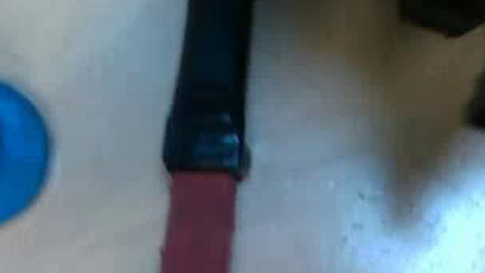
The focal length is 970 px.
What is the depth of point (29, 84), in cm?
33.5
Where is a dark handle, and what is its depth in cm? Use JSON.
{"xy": [204, 138], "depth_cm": 30.8}
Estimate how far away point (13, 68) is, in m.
0.335
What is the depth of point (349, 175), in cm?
33.5
